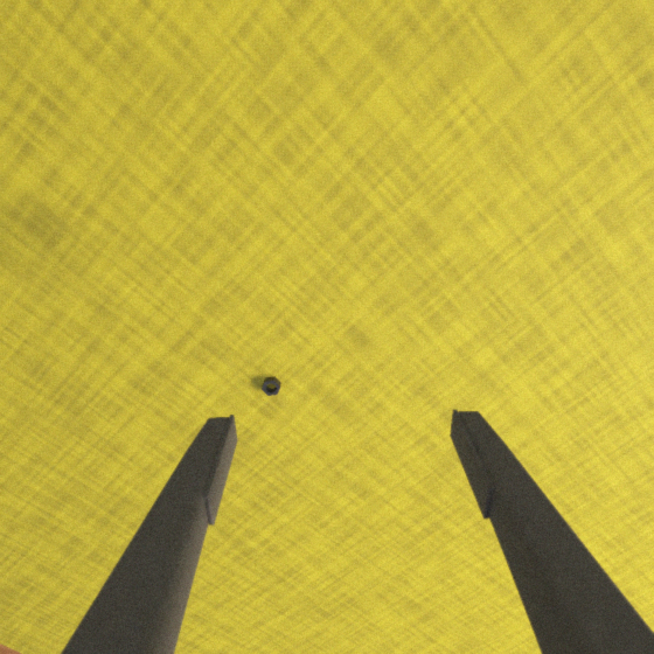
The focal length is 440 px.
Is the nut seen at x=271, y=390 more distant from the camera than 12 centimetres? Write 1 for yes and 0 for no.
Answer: 1
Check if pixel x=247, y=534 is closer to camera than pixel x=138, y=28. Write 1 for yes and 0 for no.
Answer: 0
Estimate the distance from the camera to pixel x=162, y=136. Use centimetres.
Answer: 19.9 centimetres.
